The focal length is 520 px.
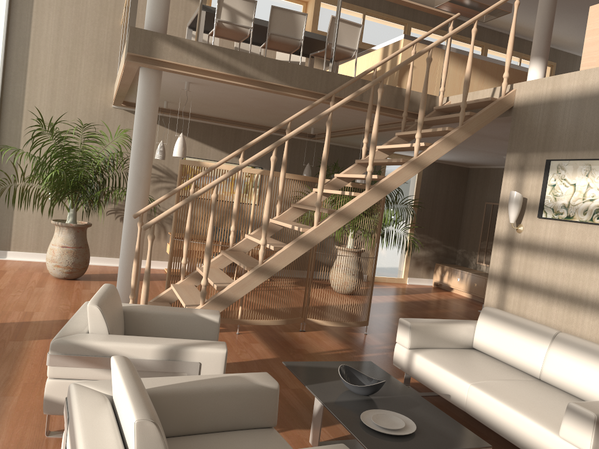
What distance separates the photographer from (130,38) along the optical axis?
4468mm

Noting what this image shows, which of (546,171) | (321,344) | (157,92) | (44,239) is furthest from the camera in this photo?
(44,239)

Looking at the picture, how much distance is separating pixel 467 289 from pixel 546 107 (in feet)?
17.2

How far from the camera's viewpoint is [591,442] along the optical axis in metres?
2.53

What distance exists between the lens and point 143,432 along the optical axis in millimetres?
1560

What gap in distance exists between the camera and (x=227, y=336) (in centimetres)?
501

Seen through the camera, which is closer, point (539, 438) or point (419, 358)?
point (539, 438)

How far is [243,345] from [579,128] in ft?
11.1

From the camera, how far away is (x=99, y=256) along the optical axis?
7836 millimetres

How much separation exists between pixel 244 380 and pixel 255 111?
5138 millimetres

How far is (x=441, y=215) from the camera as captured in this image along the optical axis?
10.1 meters

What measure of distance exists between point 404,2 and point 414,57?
58.3 inches

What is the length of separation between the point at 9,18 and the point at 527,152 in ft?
22.5

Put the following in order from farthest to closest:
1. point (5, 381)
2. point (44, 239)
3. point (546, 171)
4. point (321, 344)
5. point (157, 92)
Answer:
1. point (44, 239)
2. point (321, 344)
3. point (157, 92)
4. point (546, 171)
5. point (5, 381)

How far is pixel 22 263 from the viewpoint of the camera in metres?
7.25

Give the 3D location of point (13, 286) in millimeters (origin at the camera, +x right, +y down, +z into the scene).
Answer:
(-3244, 706, 5877)

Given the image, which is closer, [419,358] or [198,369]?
[198,369]

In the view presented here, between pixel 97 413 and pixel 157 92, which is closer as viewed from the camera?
pixel 97 413

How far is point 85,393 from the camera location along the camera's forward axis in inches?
79.7

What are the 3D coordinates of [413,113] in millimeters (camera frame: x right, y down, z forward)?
(1230, -1198, 5606)

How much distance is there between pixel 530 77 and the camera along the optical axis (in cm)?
624

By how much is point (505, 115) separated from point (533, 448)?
305 cm

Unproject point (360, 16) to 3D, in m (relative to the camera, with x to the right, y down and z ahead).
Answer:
(1.06, -3.59, 8.96)
